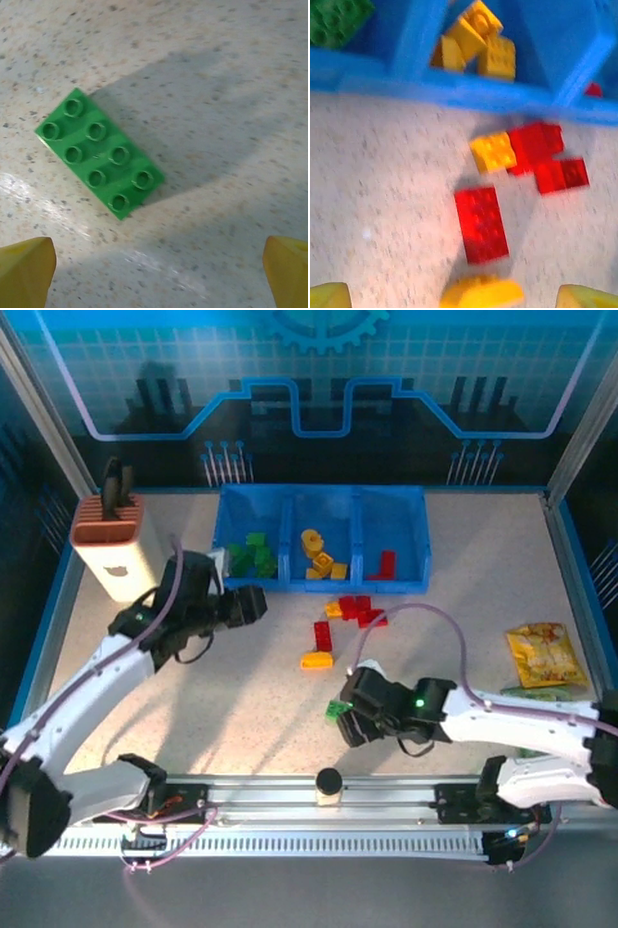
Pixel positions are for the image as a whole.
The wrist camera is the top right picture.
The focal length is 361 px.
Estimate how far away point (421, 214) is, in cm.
29.9
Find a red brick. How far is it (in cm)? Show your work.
Pixel: (482, 223)
Edge pixels: (473, 188), (489, 260)
Size in the image = sqrt((489 - 473)^2 + (260 - 188)^2) = 74 px
Real size: about 6.1 cm
Distance = focal length * real size / size in the image = 361 * 6.1 / 74 = 29.8 cm
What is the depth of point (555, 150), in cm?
36.3
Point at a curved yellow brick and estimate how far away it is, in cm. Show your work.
Pixel: (479, 295)
Edge pixels: (438, 305), (517, 283)
Size in the image = sqrt((517 - 438)^2 + (305 - 283)^2) = 82 px
Real size: about 6.5 cm
Distance = focal length * real size / size in the image = 361 * 6.5 / 82 = 28.6 cm
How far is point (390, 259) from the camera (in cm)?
27.8
